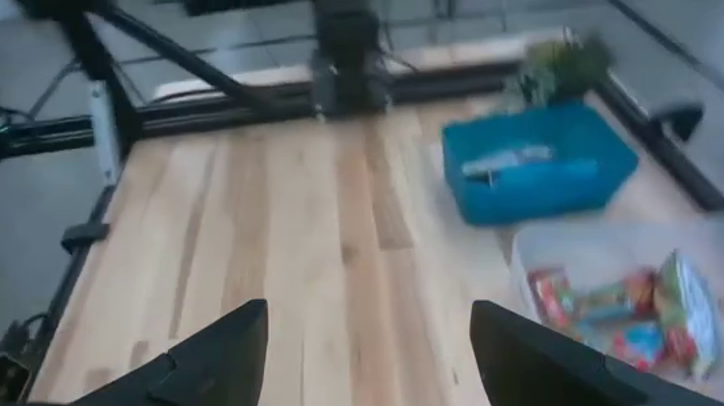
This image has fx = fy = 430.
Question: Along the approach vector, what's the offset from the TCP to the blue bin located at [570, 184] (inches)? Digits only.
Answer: 14.2

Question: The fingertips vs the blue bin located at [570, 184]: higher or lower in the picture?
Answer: lower

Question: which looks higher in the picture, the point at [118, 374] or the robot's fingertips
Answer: the robot's fingertips

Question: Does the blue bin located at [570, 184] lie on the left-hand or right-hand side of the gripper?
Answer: right

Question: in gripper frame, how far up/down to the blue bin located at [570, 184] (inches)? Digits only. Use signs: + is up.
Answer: -1.9

